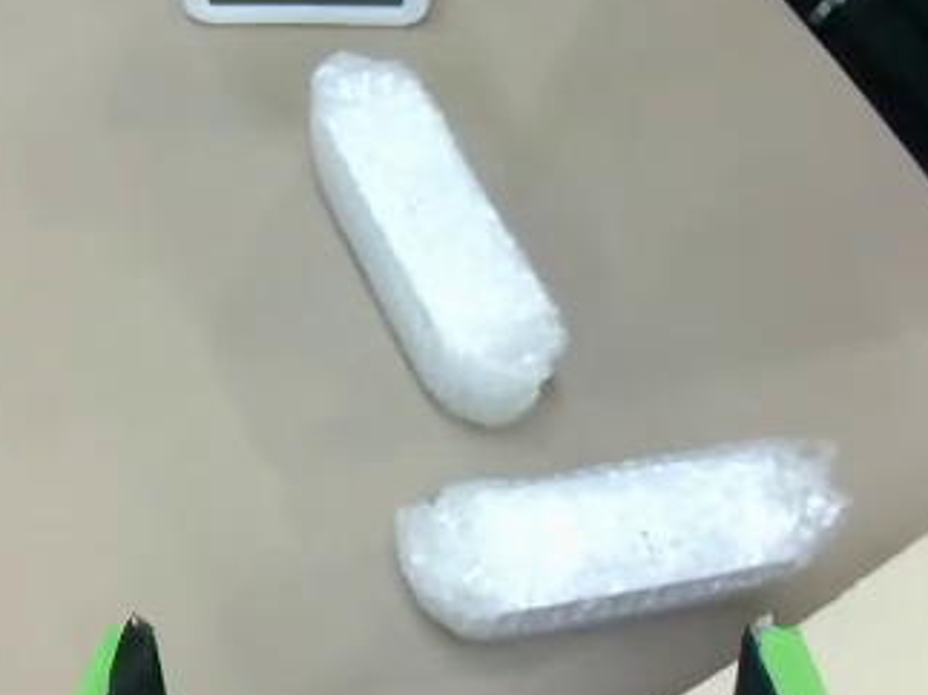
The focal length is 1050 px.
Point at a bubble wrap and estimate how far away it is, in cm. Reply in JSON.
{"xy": [466, 308], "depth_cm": 41.9}
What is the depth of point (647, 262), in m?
0.511
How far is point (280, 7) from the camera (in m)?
0.556
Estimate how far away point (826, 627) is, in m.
0.322
